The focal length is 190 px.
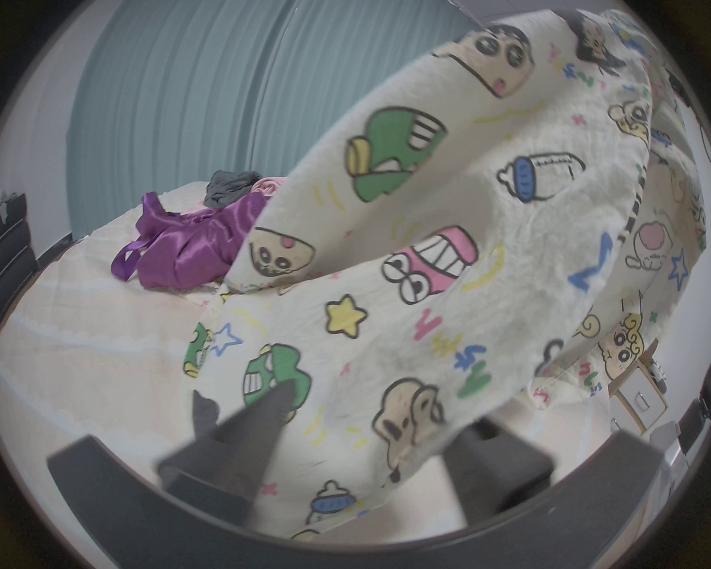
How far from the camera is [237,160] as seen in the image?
0.994 metres

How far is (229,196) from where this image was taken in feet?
0.845

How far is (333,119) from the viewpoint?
1.091 metres

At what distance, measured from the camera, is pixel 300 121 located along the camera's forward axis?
1.021m

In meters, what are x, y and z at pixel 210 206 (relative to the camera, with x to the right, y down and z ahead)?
(-0.215, -0.117, 0.234)

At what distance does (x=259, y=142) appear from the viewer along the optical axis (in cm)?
99.3

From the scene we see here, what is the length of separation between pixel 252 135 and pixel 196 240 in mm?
1300

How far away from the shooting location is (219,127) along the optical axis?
83.5 cm

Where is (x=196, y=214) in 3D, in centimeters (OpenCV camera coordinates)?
(-19.7, -8.8, 19.0)

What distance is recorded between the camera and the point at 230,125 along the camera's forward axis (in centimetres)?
85.5

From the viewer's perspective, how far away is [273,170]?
3.746ft

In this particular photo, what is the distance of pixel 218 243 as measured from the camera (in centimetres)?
15.2

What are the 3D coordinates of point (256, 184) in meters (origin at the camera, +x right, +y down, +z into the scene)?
(-0.174, -0.178, 0.295)

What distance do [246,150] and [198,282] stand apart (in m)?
1.314
